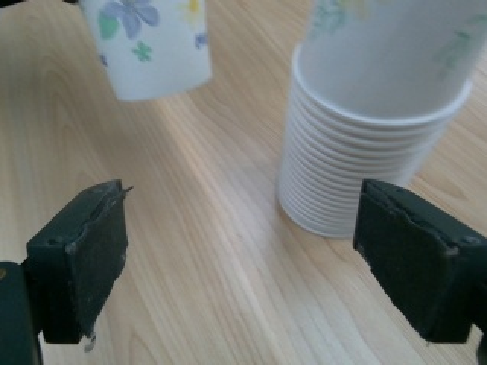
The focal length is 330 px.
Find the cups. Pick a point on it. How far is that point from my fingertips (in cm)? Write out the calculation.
Where the fingertips would meet: at (240, 201), depth ≈ 11.2 cm
Cups: at (379, 114), depth ≈ 12.6 cm
Forward = object depth - fingertip depth = 12.6 - 11.2 = 1.4 cm
Right of the fingertips ≈ 5.4 cm
Down from the fingertips ≈ -3.2 cm
Total distance = √(forward² + right² + down²) = √(1.4² + 5.4² + (-3.2)²) = 6.4 cm
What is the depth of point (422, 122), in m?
0.126
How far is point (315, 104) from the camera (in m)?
0.136
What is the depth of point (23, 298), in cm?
5.8
